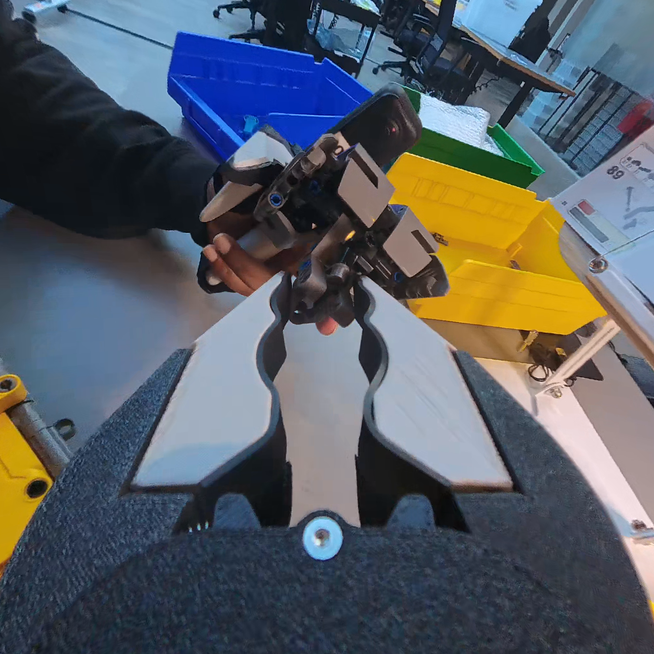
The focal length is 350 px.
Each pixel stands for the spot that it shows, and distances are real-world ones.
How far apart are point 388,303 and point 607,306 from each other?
0.25m

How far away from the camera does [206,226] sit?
0.28m

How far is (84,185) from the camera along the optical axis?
29.0 cm

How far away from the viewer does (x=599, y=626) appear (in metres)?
0.05

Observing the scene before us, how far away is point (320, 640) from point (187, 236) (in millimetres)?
380

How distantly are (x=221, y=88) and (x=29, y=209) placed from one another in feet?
1.18

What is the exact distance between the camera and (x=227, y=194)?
0.18 metres

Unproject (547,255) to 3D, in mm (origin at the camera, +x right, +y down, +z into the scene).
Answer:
(342, -113, 540)

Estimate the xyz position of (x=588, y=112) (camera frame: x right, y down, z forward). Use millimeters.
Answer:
(3327, -2745, 4329)

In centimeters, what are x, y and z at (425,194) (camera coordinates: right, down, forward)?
(14.3, -19.5, 49.8)

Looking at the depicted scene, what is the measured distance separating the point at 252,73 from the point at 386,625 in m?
0.68

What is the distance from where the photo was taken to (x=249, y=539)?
0.05 m

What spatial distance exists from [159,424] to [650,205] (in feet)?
1.18

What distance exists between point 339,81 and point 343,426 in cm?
61.0

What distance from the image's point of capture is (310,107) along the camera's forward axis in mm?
651

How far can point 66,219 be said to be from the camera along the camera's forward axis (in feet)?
1.01

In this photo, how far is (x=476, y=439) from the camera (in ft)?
0.24

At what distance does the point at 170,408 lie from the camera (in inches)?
3.05
